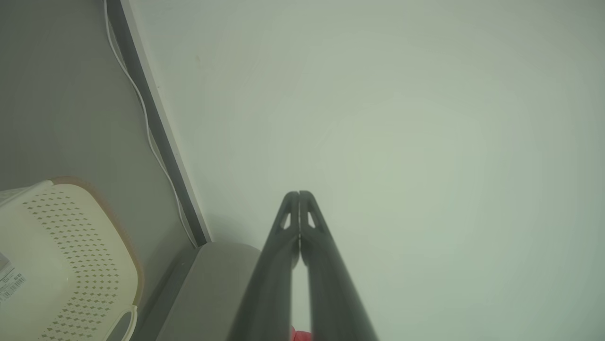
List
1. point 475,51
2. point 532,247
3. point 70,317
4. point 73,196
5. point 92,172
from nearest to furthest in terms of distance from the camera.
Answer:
point 73,196 < point 70,317 < point 92,172 < point 475,51 < point 532,247

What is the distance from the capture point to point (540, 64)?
22.79 inches

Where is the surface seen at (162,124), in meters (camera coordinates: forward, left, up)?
(0.707, 0.440, 0.172)

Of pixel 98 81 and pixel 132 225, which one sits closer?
pixel 98 81

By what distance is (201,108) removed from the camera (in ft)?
2.271

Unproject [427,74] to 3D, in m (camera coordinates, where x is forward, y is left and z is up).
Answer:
(0.611, -0.333, 0.285)

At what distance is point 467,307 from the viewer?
1.058 meters

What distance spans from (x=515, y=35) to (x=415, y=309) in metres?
1.141

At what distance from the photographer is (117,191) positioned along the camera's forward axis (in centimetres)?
58.0

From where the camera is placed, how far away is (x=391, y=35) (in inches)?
22.55

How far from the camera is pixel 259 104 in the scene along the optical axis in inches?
26.70

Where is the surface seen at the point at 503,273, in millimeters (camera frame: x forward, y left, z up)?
(929, -837, -395)

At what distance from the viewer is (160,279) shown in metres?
0.724

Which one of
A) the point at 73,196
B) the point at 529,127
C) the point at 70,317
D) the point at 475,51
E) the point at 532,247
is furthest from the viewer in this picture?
the point at 532,247

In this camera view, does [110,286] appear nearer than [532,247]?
Yes

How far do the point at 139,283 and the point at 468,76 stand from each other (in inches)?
36.49

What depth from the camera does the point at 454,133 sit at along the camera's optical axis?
687 mm

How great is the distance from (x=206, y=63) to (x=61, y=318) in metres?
0.652

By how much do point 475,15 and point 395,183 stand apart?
0.491 m

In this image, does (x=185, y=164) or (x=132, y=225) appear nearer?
(x=132, y=225)

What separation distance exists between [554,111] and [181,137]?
114.0 cm

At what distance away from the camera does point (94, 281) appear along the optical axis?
0.442 meters

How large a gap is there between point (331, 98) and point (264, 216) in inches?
19.36
